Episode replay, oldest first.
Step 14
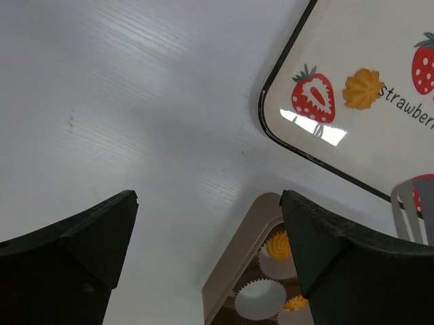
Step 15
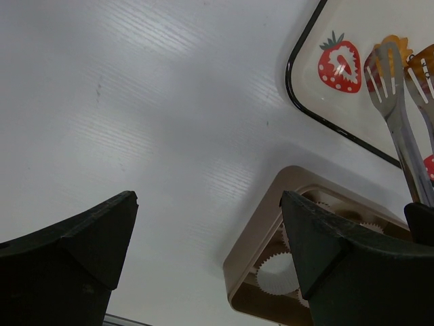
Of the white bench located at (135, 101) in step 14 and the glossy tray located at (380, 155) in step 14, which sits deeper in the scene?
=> the glossy tray
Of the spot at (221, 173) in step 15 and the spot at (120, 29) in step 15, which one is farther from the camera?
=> the spot at (221, 173) in step 15
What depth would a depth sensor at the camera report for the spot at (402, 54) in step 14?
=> approx. 27.8 centimeters
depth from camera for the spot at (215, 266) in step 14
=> approx. 34.8 centimeters
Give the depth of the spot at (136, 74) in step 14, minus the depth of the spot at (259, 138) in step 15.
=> -4.7 centimeters
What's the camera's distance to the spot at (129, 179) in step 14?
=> approx. 29.3 centimeters
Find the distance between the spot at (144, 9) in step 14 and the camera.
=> approx. 23.8 centimeters
